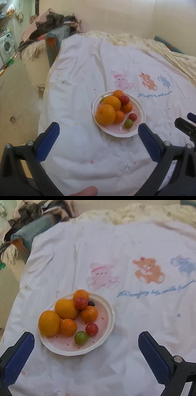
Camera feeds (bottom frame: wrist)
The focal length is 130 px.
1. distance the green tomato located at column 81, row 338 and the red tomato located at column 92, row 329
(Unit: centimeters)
Just about 3.2 centimeters.
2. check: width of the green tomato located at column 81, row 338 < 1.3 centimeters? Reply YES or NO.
NO.
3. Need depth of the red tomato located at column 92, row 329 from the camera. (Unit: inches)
The red tomato located at column 92, row 329 sits about 11.3 inches away.
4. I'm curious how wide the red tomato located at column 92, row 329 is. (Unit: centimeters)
About 3.2 centimeters.
